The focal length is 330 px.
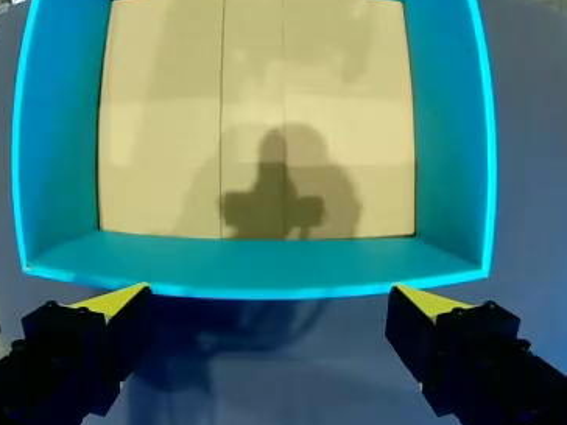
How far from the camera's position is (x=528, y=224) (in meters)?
0.366

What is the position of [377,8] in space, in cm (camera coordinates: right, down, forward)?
(11.1, -22.9, 31.3)

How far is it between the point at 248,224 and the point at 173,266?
112 millimetres

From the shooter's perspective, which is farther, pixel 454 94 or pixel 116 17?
pixel 116 17

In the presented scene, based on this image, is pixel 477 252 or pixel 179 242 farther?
pixel 179 242

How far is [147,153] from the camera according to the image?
1.079 feet

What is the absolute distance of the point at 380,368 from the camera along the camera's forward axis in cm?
38.3

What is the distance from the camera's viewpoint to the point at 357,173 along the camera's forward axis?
340mm

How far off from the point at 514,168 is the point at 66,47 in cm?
53.8

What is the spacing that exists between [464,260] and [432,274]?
0.158 feet

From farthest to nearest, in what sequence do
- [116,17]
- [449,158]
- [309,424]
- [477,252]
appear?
[309,424], [116,17], [449,158], [477,252]

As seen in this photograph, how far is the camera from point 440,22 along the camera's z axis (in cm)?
24.4

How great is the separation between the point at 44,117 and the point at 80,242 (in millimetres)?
124

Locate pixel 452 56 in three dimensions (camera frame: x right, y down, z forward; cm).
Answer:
(15.0, -13.0, 23.7)

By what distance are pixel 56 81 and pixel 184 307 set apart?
276 millimetres

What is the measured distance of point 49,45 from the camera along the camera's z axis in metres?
0.208

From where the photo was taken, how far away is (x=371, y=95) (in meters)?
0.329

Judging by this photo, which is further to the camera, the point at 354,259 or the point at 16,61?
the point at 16,61

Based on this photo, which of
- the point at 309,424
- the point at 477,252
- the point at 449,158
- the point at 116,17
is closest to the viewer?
the point at 477,252

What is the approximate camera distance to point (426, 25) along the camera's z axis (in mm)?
271

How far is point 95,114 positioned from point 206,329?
27.8cm

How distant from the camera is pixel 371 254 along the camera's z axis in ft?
0.947

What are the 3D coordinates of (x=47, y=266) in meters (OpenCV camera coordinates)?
(-0.182, 0.050, 0.208)
